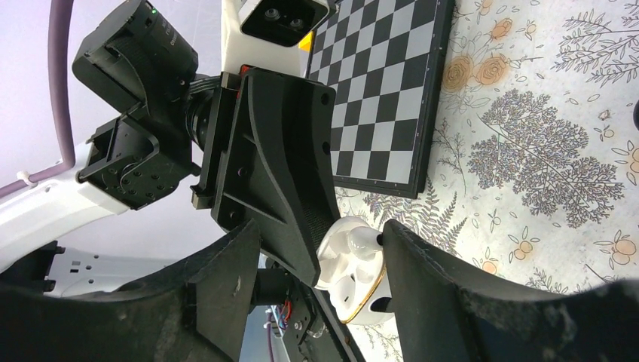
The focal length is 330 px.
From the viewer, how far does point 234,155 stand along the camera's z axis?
197 millimetres

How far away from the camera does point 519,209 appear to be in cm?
26.7

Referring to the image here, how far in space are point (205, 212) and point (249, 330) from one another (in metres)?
0.296

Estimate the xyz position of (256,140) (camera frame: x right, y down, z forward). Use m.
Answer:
(-0.037, -0.025, 0.182)

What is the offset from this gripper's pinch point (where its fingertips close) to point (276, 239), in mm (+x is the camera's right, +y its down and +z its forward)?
(-26, 14, 43)

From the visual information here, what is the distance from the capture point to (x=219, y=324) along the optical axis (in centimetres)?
9.1

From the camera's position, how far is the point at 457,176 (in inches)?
12.72

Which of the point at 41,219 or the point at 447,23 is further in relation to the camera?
the point at 447,23

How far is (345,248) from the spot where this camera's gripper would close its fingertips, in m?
0.031

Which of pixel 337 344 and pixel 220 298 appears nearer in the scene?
pixel 220 298

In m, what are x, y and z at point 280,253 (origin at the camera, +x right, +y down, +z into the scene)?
(-0.024, 0.040, 0.190)

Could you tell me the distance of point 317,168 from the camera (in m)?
0.206

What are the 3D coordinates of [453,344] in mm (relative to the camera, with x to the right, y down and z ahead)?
(27, 33, 68)

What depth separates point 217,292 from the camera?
0.089 meters

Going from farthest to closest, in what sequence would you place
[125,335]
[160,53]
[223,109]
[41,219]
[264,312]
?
[264,312]
[41,219]
[160,53]
[223,109]
[125,335]

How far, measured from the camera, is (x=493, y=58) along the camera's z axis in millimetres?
307

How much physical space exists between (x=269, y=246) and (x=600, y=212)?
0.225 meters

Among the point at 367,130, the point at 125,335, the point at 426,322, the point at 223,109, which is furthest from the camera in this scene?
the point at 367,130

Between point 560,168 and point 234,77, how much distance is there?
0.244 m

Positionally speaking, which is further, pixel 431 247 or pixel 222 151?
pixel 222 151

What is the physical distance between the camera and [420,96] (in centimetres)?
35.2

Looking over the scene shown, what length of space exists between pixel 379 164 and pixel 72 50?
1.793 ft

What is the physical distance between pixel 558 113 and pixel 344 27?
0.353m

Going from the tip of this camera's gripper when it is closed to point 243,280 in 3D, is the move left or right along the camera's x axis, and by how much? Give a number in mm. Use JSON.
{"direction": "left", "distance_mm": 28}

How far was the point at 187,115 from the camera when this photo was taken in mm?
251

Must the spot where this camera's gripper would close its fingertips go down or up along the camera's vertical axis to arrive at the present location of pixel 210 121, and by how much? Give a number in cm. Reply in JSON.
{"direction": "up", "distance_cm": 5.8}

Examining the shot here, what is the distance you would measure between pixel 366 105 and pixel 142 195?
0.939ft
